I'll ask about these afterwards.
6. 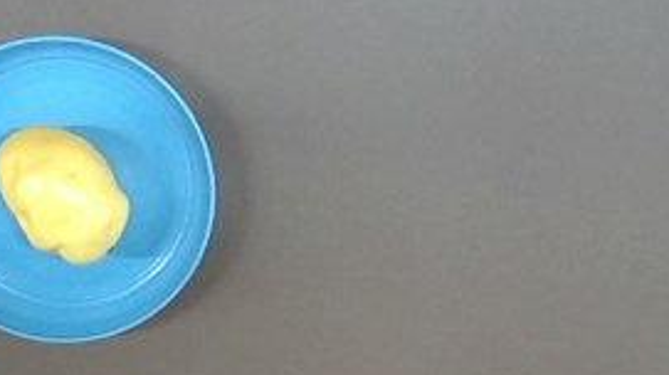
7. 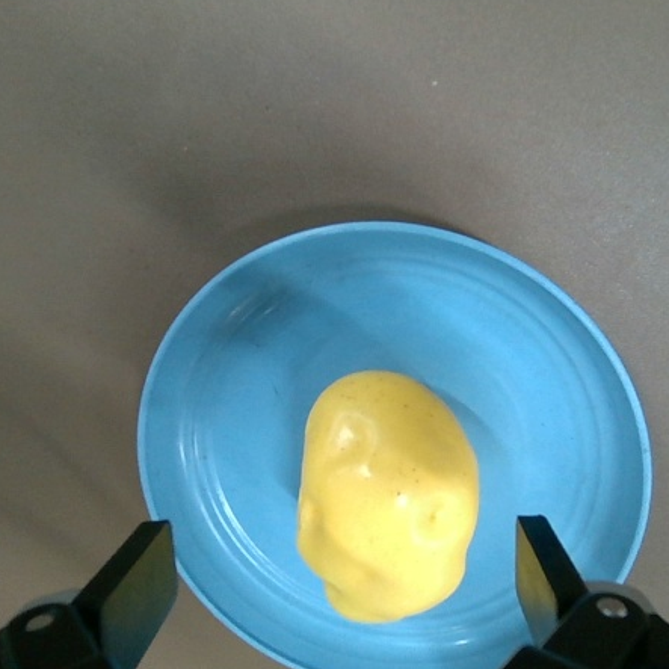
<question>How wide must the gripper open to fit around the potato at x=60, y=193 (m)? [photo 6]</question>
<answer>0.063 m wide.</answer>
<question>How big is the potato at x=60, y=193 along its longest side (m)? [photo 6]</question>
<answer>Roughly 0.092 m at its longest.</answer>
